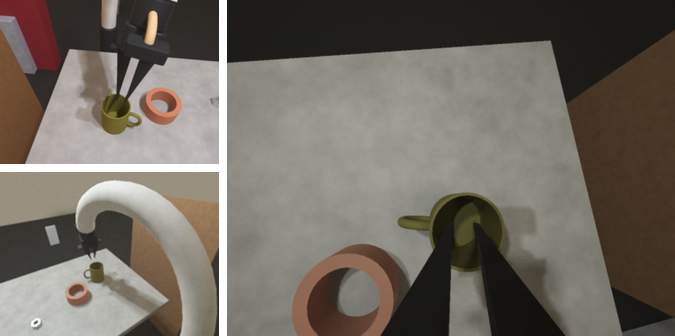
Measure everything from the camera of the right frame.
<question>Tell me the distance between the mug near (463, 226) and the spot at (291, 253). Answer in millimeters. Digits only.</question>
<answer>231</answer>
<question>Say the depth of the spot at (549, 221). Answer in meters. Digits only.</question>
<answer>0.308</answer>
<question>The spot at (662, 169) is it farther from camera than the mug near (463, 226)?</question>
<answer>Yes.</answer>
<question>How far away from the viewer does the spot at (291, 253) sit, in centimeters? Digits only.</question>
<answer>26.5</answer>
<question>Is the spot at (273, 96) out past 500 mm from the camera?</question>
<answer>No.</answer>
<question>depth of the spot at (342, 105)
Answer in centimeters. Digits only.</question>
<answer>30.0</answer>
